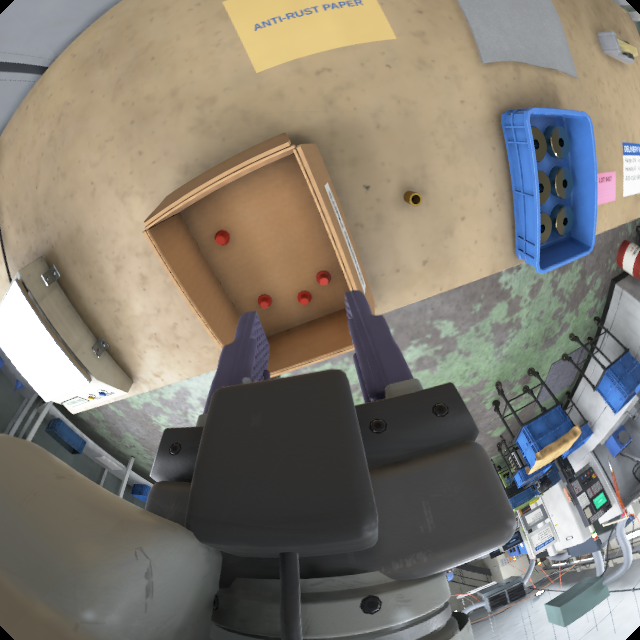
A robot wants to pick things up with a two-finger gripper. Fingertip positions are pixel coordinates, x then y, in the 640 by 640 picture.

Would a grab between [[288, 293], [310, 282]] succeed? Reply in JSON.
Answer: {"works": false, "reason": "misses"}

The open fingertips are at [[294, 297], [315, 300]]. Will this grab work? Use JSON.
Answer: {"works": false, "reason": "blocked"}

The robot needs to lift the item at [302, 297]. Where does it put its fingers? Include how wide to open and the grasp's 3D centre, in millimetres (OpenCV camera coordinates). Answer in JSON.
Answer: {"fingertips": [[292, 302], [317, 291]], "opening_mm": 43, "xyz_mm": [-24, -36, 416]}

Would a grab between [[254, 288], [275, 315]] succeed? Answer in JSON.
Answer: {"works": true}

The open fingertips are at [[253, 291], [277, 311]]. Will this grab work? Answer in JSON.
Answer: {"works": true}

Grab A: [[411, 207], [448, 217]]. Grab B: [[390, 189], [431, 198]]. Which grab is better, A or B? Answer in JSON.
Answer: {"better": "B", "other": "finger_hits_object"}

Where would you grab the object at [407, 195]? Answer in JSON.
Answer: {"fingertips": [[406, 210], [414, 185]]}

